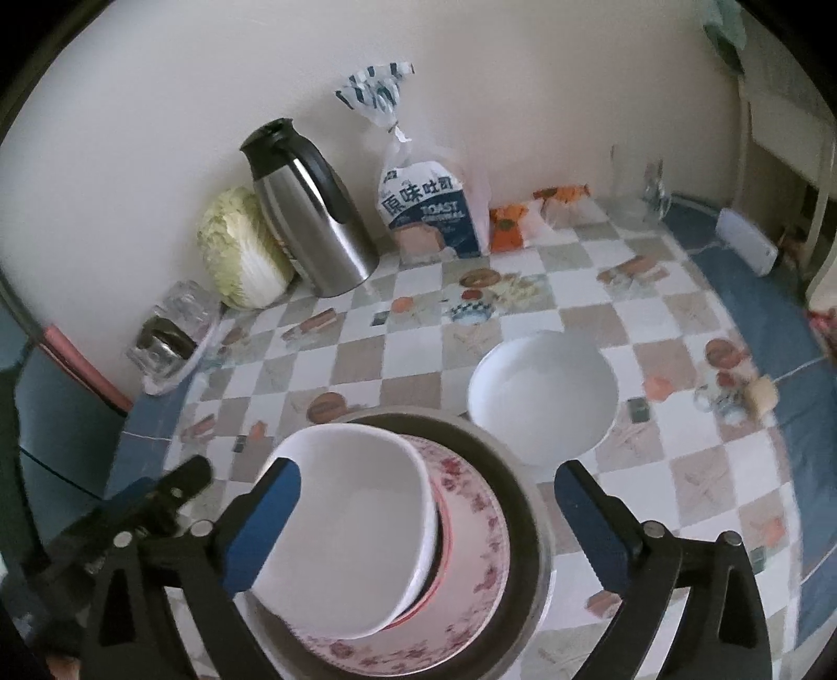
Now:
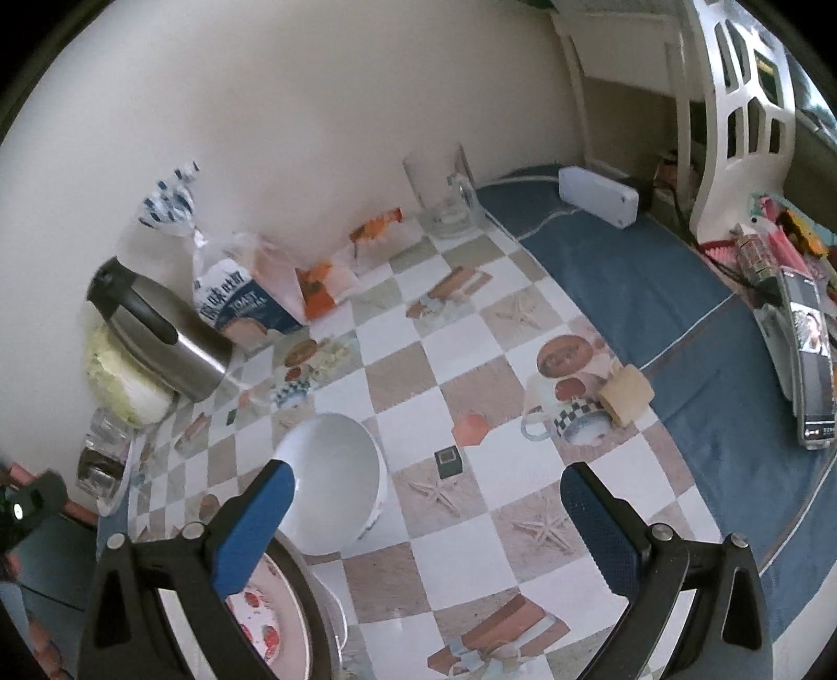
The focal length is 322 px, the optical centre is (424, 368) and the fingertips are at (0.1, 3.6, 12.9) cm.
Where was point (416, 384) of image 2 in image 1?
[611, 337]
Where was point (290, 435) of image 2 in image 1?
[507, 341]
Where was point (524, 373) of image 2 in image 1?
[696, 357]
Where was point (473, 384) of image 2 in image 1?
[659, 353]
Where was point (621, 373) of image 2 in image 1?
[759, 381]
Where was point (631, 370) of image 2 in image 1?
[765, 380]
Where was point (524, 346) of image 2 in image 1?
[696, 337]
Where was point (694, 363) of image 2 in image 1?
[799, 393]
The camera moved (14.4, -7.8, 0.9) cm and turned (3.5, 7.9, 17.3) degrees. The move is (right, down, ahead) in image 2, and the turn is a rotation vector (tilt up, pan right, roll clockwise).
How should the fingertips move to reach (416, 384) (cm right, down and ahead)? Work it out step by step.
Match in image 1: (611, 337)
Lens distortion: too large to triangulate
Depth by eye ~ 30.9 cm
Right of the camera = (x - centre x) * depth / focal length = (416 - 424) * 30.9 / 322 = -0.8 cm
Down from the camera = (y - centre y) * depth / focal length = (384 - 368) * 30.9 / 322 = 1.5 cm
Offset = (right, down, depth) - fingertips = (-0.8, 1.5, 30.9) - (0.1, 3.6, 12.9) = (-0.9, -2.1, 18.0) cm
Would the fingertips close on that exact spot? no
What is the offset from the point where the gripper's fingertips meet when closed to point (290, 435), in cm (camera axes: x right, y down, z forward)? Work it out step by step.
Match in image 1: (507, 341)
Lens distortion: too large to triangulate
Depth by eye ~ 26.0 cm
Right of the camera ~ -11.7 cm
Down from the camera ~ 5.8 cm
Offset = (right, down, depth) - fingertips = (-11.7, 5.8, 26.0) - (0.1, 3.6, 12.9) = (-11.8, 2.2, 13.1) cm
Would the fingertips close on that exact spot? no
